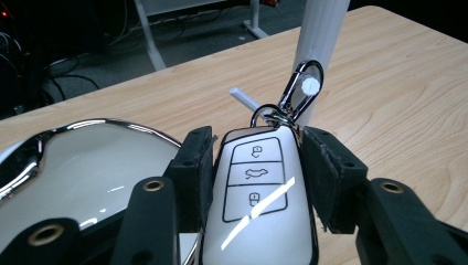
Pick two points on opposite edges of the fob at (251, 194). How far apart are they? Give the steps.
Physical span ~ 3.3 cm
Opposite edges: (213, 194), (305, 194)
Span in the image = 305 - 213 = 92 px
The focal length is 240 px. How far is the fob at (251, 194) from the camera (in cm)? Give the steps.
Distance from the camera = focal length * physical span / span in the image = 240 * 3.3 / 92 = 8.6 cm
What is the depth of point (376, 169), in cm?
25.7
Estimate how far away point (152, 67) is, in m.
1.544
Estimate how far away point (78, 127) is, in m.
0.153
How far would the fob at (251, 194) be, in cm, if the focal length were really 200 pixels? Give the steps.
Distance from the camera = focal length * physical span / span in the image = 200 * 3.3 / 92 = 7.2 cm
